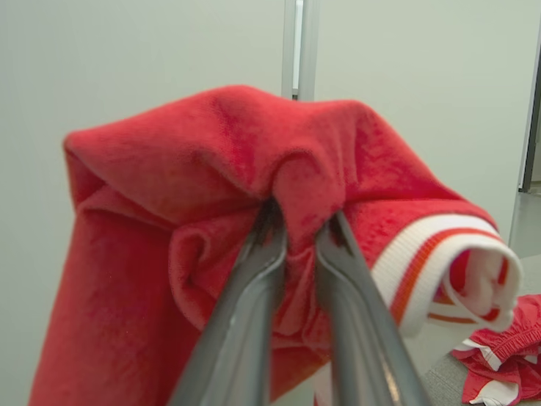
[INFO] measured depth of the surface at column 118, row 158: 7 cm
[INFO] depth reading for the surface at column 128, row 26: 64 cm
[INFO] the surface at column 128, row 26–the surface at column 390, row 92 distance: 66 cm
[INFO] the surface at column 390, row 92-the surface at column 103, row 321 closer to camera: the surface at column 103, row 321
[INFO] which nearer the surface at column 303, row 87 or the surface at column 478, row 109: the surface at column 303, row 87
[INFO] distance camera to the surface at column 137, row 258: 9 cm
